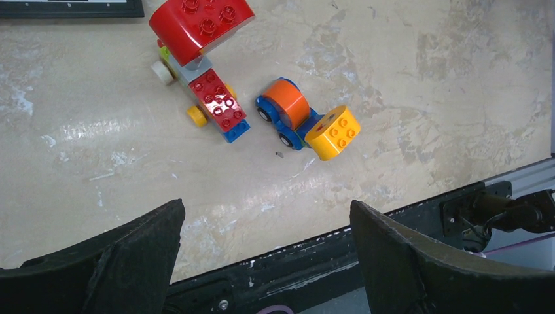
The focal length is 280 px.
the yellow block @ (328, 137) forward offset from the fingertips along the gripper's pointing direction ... 14.0 centimeters.
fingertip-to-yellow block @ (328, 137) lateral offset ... Right by 5.9 centimeters.
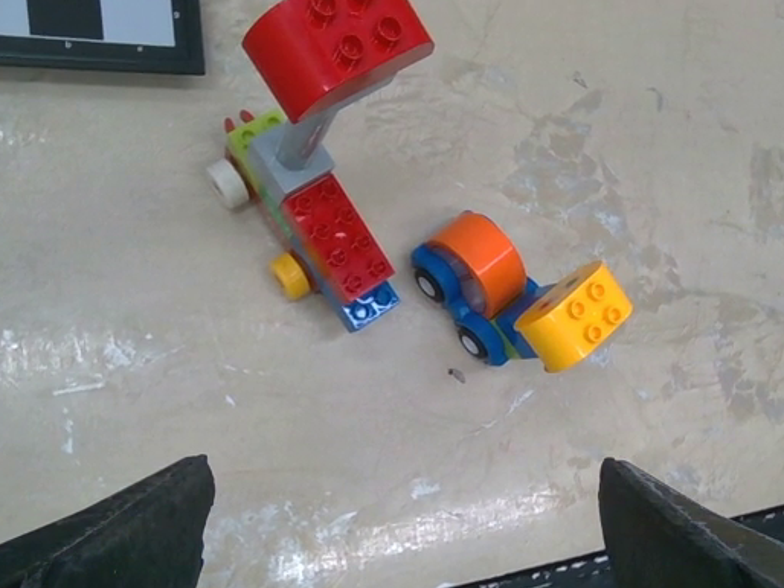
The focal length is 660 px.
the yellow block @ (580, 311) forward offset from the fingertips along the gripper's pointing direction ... 16.7 centimeters.
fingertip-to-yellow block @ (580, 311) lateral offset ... Right by 8.1 centimeters.
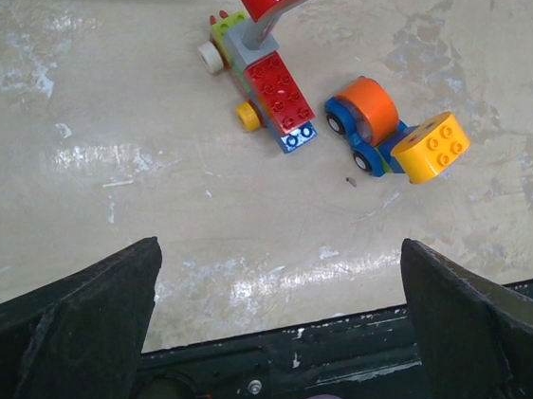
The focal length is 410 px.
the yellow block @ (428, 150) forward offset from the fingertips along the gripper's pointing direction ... 15.1 centimeters.
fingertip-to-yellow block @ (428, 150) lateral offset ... Right by 10.8 centimeters.
